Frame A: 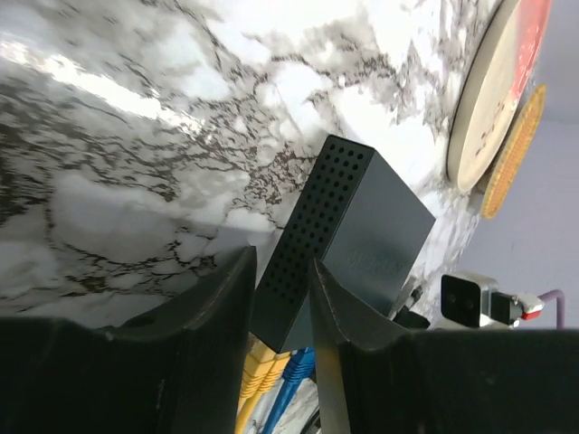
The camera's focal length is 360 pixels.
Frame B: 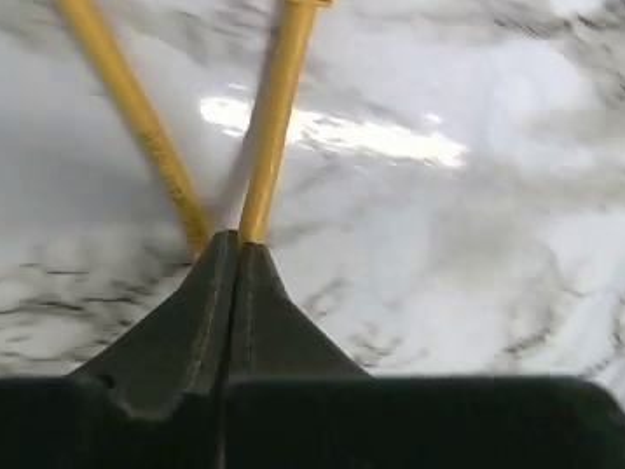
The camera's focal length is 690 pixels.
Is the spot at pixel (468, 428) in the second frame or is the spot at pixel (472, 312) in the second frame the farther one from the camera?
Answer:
the spot at pixel (472, 312) in the second frame
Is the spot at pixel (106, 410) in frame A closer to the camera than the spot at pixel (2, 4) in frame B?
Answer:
yes
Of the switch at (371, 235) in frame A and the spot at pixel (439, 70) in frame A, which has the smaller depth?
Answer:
the switch at (371, 235) in frame A
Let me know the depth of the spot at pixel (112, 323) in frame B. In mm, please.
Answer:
167 mm
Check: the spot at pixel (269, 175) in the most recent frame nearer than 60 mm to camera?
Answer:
no
